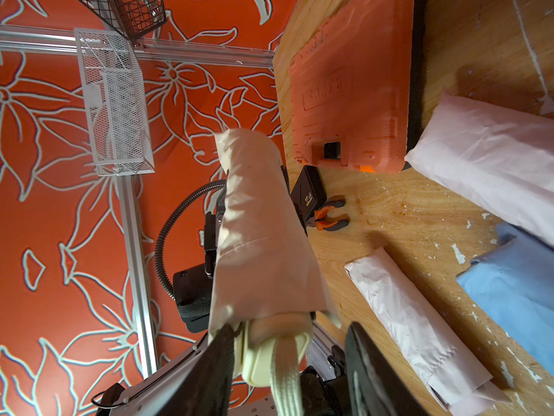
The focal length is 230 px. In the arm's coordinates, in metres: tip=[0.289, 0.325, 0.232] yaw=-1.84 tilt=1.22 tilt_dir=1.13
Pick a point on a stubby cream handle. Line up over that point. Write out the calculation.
Stubby cream handle: pixel (261, 361)
Spot straight below the gripper: (293, 335)
Gap right in the picture ≈ -0.001 m
Gap up in the picture ≈ -0.008 m
Picture right, in the arm's axes = (cos(yaw), sin(yaw)) = (cos(-1.84), sin(-1.84)) = (-0.266, -0.964)
Picture up, in the arm's axes = (-sin(yaw), cos(yaw)) = (0.964, -0.266)
Move = gap right × picture right + gap up × picture up = -0.001 × (-0.266, -0.964) + (-0.008) × (0.964, -0.266) = (-0.007, 0.003) m
Goal = tip + move = (0.289, 0.325) + (-0.007, 0.003) = (0.282, 0.328) m
Length of the move = √((-0.007)² + 0.003²) = 0.008 m
Lined up to begin with (within 0.02 m)? 0.008 < 0.02, so yes
